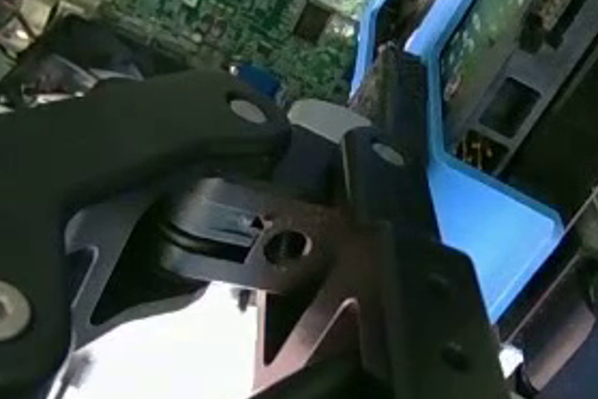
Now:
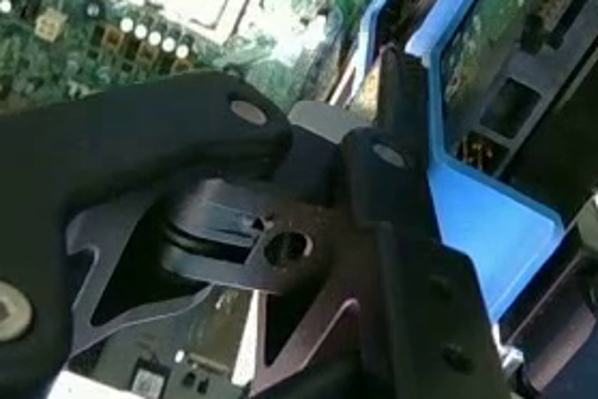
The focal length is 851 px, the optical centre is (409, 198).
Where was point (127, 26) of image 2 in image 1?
out of view
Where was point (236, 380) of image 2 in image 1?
hidden
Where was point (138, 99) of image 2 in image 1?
on the gripper
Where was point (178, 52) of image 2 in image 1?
out of view
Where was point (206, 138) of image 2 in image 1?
on the gripper
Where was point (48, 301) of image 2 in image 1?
on the gripper
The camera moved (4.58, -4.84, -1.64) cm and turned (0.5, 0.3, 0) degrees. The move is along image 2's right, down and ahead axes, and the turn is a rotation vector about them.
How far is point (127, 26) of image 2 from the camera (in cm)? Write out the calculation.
Same point in image 1: out of view, so can't triangulate
Depth ≈ 41.9 cm
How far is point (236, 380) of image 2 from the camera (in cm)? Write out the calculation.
Same point in image 1: hidden, so can't triangulate
Depth ≈ 39.3 cm
